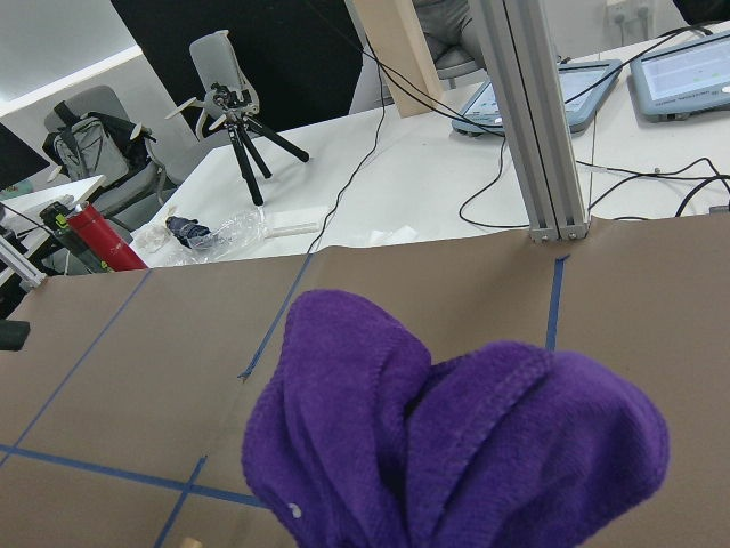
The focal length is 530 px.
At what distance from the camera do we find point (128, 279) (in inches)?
42.87

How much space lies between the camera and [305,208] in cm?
120.8

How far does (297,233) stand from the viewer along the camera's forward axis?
1144mm

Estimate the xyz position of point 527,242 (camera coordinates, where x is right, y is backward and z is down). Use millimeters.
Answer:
(208, -682, -38)

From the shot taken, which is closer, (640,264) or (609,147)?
(640,264)

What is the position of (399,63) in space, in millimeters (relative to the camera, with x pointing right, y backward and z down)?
(78, -1232, -488)

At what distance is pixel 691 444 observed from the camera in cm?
43.7

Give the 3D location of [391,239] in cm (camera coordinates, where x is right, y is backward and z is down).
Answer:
(4.7, -98.4, -6.2)

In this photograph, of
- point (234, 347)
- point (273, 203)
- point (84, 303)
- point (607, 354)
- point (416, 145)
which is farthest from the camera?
point (273, 203)

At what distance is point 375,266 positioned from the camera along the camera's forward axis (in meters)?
0.781

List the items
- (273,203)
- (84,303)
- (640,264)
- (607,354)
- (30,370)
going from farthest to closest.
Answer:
(273,203), (84,303), (30,370), (640,264), (607,354)

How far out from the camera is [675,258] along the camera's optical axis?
0.573 m

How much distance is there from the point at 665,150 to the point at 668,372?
512 mm

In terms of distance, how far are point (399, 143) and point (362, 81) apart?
39.8 cm

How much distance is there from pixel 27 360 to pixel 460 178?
91.3cm

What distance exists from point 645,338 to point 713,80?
0.615 meters

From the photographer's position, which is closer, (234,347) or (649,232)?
(649,232)

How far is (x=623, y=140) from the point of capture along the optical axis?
916 millimetres

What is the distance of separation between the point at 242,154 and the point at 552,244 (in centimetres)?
86.1

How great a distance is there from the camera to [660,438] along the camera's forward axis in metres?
0.149

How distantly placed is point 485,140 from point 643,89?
30.0 centimetres

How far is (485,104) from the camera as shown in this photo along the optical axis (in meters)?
1.147

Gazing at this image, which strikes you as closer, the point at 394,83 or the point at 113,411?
the point at 113,411
